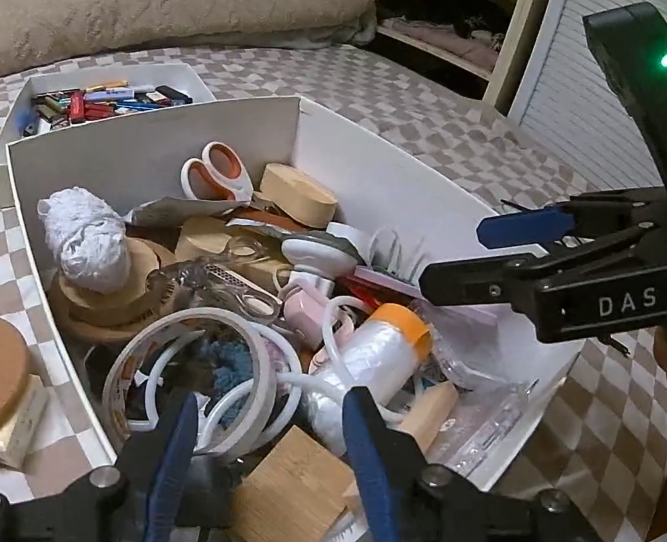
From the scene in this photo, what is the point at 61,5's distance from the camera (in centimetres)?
56.4

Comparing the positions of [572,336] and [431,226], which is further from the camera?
[431,226]

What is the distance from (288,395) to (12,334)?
0.168 meters

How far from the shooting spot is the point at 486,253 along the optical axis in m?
0.277

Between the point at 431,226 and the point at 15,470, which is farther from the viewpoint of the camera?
the point at 431,226

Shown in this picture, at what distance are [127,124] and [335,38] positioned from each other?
970 mm

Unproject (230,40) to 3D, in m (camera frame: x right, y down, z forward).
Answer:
(-0.222, -0.553, 0.843)

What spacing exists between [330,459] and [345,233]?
0.604 ft

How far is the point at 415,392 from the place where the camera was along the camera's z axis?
0.799ft

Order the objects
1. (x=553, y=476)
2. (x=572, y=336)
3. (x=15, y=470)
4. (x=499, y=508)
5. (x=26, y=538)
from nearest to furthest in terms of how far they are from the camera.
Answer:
1. (x=26, y=538)
2. (x=499, y=508)
3. (x=572, y=336)
4. (x=15, y=470)
5. (x=553, y=476)

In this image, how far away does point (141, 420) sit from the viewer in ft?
0.590

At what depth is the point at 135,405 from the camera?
18.5cm

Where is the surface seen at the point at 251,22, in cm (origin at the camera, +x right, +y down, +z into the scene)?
(-16.9, -59.2, 82.9)

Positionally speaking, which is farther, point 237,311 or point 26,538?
point 237,311

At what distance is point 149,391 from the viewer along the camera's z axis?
0.190 metres

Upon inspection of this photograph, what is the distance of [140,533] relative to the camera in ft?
0.190

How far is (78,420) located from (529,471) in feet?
0.978

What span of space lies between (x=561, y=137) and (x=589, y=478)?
34.19 inches

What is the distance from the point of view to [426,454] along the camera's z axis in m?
0.180

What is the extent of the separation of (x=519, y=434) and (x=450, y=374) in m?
0.084

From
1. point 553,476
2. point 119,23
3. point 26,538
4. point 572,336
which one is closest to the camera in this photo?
point 26,538

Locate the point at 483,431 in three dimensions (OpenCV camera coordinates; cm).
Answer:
(7.0, 7.0, 16.7)

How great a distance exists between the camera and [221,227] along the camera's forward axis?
0.942 ft
